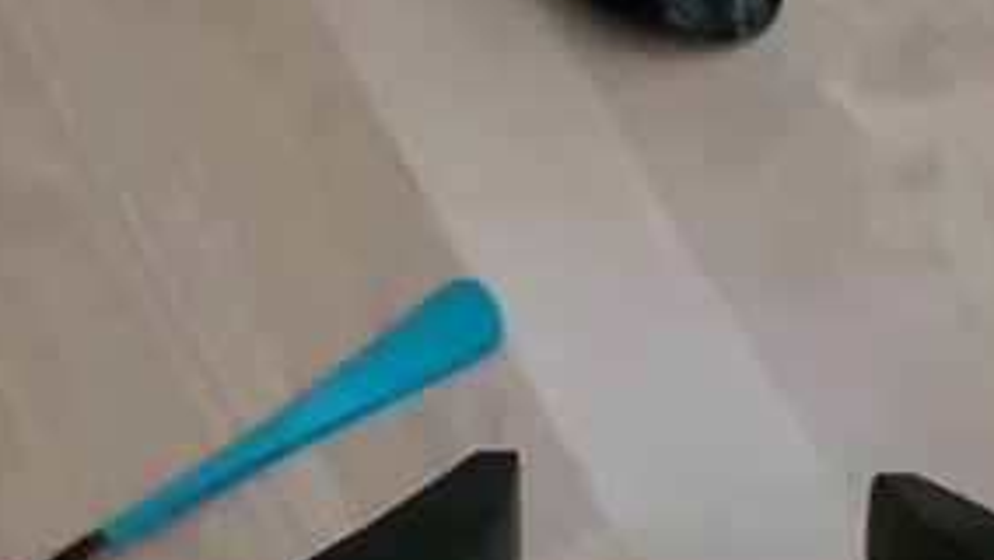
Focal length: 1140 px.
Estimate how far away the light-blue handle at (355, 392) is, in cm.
24.6
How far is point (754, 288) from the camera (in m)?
0.25
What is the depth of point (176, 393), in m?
0.25
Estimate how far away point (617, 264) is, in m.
0.25
